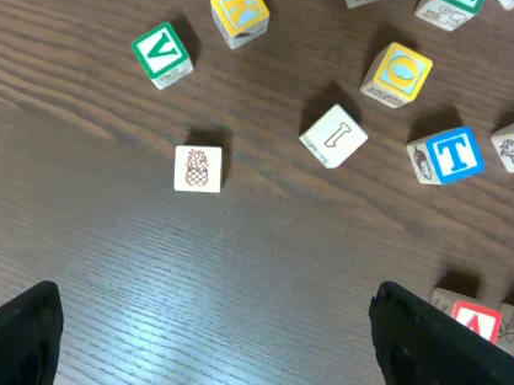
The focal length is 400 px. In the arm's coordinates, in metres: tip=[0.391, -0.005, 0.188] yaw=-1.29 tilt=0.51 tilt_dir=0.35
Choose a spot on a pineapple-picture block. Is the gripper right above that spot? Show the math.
Pineapple-picture block: at (198, 159)
Going straight down, the gripper lands at: (221, 224)
Offset right in the picture ≈ -0.015 m
Offset up in the picture ≈ 0.045 m
Picture right, in the arm's axes = (cos(yaw), sin(yaw)) = (cos(-1.29), sin(-1.29)) = (0.277, -0.961)
Picture up, in the arm's axes = (-sin(yaw), cos(yaw)) = (0.961, 0.277)
Move = offset right × picture right + offset up × picture up = -0.015 × (0.277, -0.961) + 0.045 × (0.961, 0.277) = (0.039, 0.027) m
Goal = tip + move = (0.391, -0.005) + (0.039, 0.027) = (0.430, 0.022) m
Distance to move = √(0.039² + 0.027²) = 0.047 m
Lined up (within 0.02 m)? 0.047 ≥ 0.02, so no
